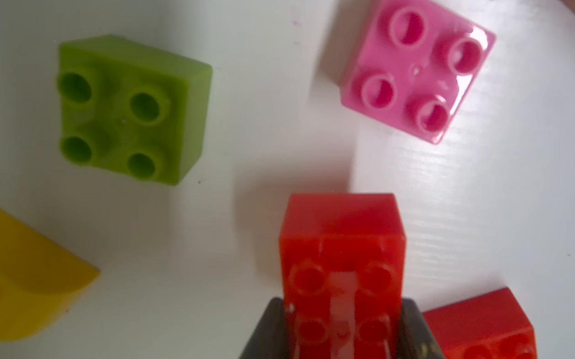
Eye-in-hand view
From this vantage point, how far off is the spot at pixel x=67, y=120 in mm?
=> 92
Calculate the distance from the spot at pixel x=176, y=73 to the spot at pixel x=458, y=329. In mm, please.
=> 138
Calculate the distance from the spot at pixel x=283, y=313 to the spot at pixel x=67, y=120. In mm, please.
=> 76
how far is it the spot at pixel x=404, y=205 to the spot at pixel x=182, y=91
In mm, please.
=> 85
depth from camera for the spot at pixel x=182, y=91
In mm, please.
=> 86
How far does the camera sit from the spot at pixel x=283, y=313 in mm?
=> 91
What's the camera depth reading for the spot at pixel x=404, y=205 in mm?
=> 115
Is the spot at pixel x=176, y=73 nearer the camera than the spot at pixel x=188, y=291 is?
=> yep
